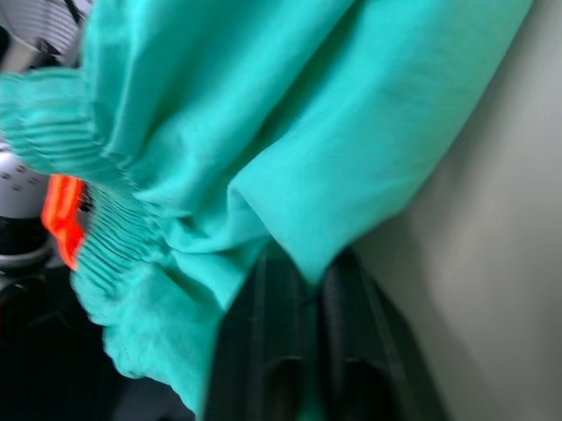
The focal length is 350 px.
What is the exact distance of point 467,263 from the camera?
0.304 feet

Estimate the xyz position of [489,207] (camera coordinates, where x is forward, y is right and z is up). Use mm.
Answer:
(89, 54, 0)

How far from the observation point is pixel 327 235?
0.235 feet

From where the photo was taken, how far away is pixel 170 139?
9.8cm

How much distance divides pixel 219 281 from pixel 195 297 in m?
0.016

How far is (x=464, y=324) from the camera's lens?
92 mm

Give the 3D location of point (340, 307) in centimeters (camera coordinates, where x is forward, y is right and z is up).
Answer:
(6.6, 1.1, -1.9)

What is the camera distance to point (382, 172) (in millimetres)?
72

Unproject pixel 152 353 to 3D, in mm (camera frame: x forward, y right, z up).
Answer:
(108, -41, -46)

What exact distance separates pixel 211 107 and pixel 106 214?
6.4 cm

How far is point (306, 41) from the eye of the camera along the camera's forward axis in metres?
0.074

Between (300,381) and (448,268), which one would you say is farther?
(448,268)

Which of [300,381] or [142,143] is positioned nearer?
[300,381]

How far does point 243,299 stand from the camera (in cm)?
6.7

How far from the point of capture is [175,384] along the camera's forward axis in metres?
0.102

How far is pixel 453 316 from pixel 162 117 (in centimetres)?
9.9

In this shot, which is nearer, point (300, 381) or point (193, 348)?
point (300, 381)

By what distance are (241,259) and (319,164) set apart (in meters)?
0.037

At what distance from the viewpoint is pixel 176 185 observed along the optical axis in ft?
0.334

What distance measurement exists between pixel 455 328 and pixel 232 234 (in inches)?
2.62

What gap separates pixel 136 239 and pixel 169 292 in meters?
0.026
